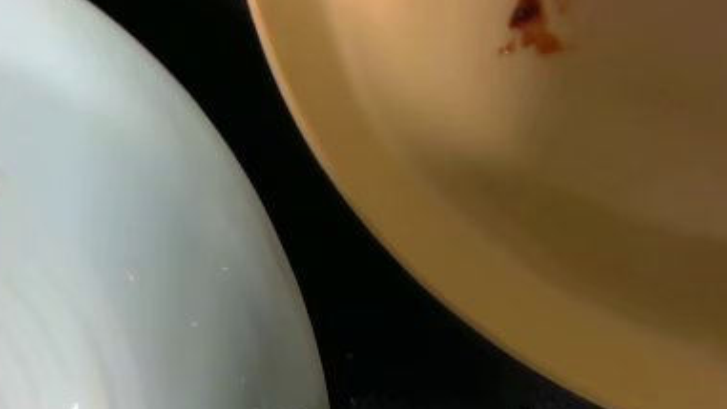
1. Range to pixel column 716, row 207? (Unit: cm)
9.9 centimetres
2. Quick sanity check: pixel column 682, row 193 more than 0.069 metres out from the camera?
yep
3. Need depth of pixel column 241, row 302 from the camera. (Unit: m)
0.105 metres
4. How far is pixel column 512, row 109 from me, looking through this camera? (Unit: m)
0.102 metres
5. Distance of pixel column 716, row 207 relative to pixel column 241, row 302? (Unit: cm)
7.7 centimetres
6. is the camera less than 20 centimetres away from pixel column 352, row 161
yep
